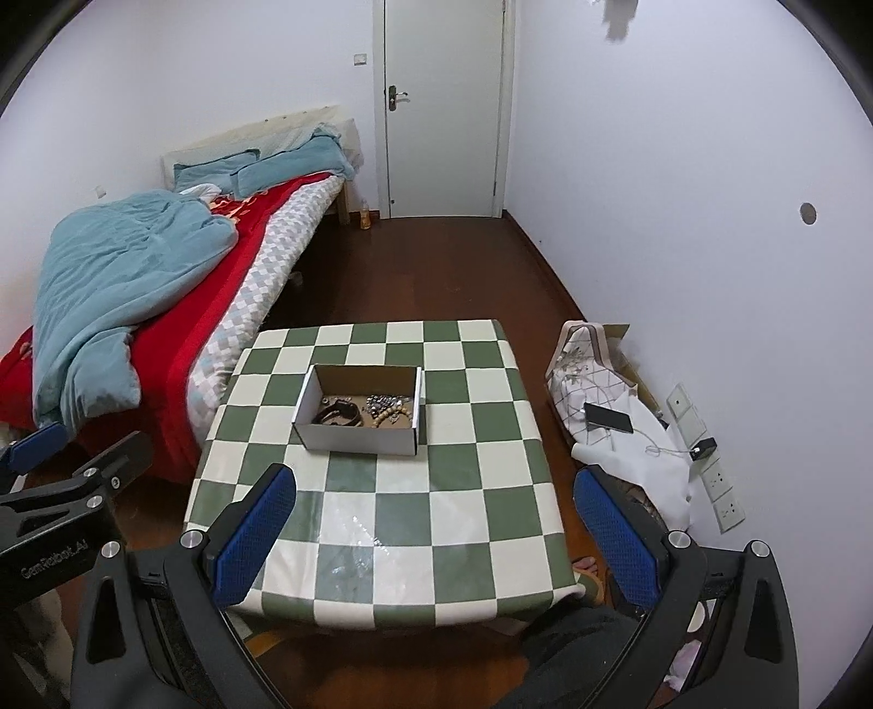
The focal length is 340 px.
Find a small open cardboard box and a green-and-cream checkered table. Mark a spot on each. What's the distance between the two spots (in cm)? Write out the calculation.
Small open cardboard box: at (358, 439), depth ≈ 47.0 cm
Green-and-cream checkered table: at (464, 491), depth ≈ 45.8 cm
Difference in the image plane ≈ 16.9 cm
Depth difference = 47.0 − 45.8 = 1.2 cm
Straight-line distance = √(difference in the image plane² + depth difference²) = √(16.9² + 1.2²) = 16.9 cm
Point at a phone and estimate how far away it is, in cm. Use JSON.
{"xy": [609, 419], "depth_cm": 83.7}
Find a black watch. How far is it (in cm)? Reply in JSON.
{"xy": [339, 413], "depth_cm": 54.7}
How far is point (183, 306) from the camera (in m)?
0.701
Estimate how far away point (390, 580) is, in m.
0.363
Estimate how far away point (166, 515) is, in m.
0.763
